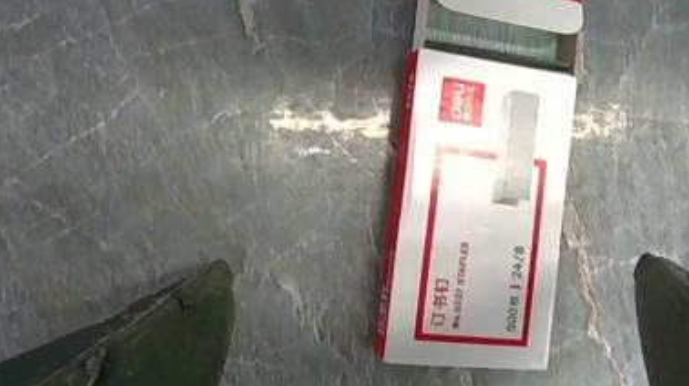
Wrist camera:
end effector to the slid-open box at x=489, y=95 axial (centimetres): 4
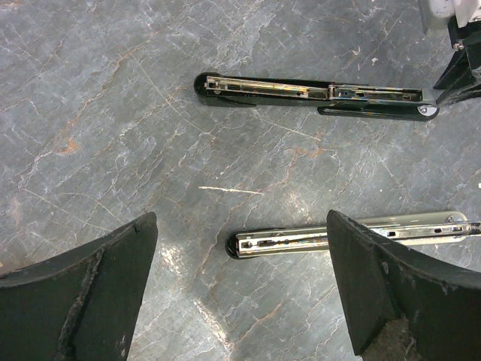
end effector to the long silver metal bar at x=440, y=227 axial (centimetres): 8
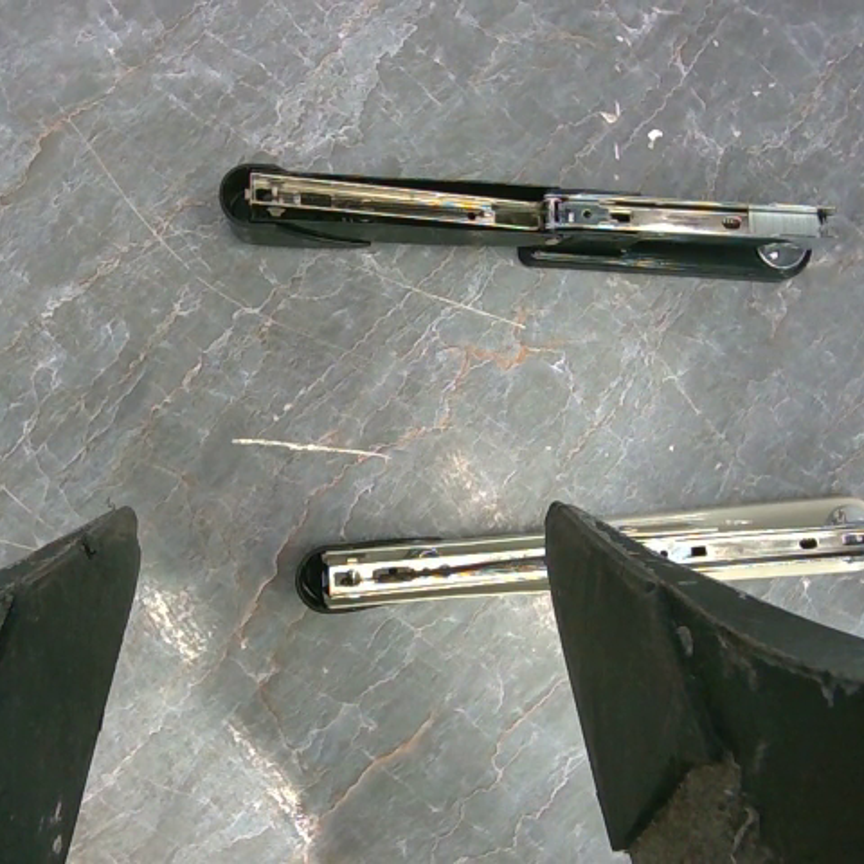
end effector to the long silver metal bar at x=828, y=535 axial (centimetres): 9
